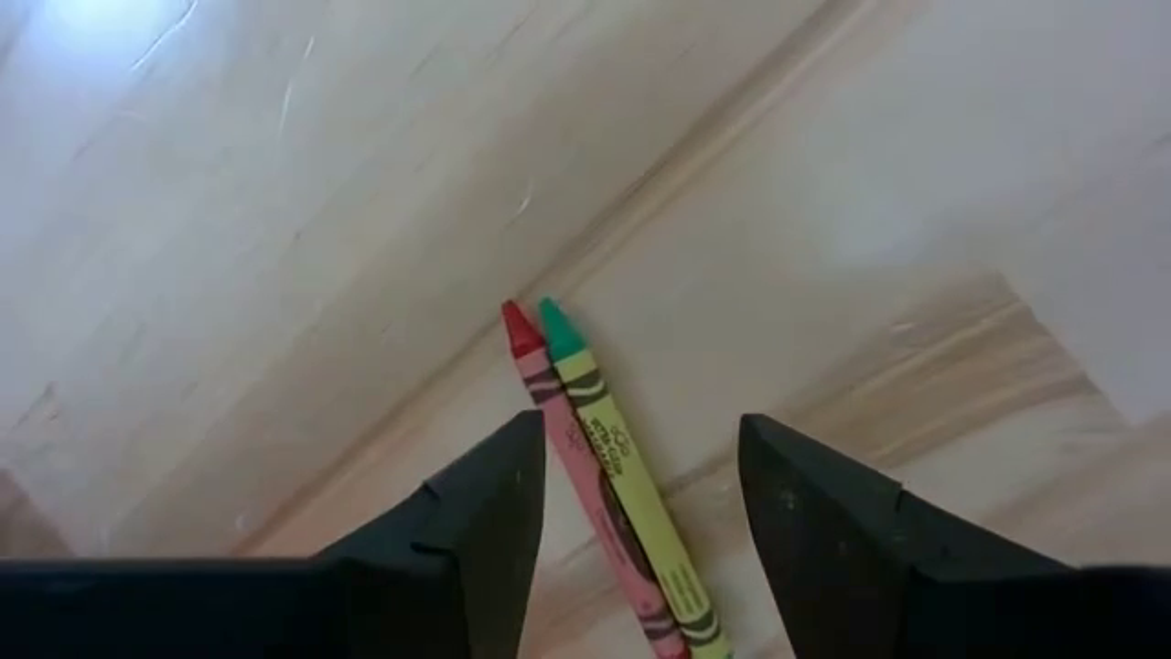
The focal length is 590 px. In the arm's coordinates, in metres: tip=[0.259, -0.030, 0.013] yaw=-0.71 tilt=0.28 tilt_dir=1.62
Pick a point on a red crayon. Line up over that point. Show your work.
Red crayon: at (595, 495)
Going straight down, the gripper lands at: (657, 404)
Offset right in the image ≈ -0.014 m
Offset up in the image ≈ -0.021 m
Image right, in the arm's axes = (cos(yaw), sin(yaw)) = (cos(-0.71), sin(-0.71)) = (0.758, -0.652)
Image up, in the arm's axes = (-sin(yaw), cos(yaw)) = (0.652, 0.758)
Move = offset right × image right + offset up × image up = -0.014 × (0.758, -0.652) + (-0.021) × (0.652, 0.758) = (-0.024, -0.007) m
New position = tip + move = (0.259, -0.030) + (-0.024, -0.007) = (0.235, -0.037) m
Length of the move = √((-0.024)² + (-0.007)²) = 0.025 m
Lined up before moving (within 0.02 m)? 0.025 ≥ 0.02, so no
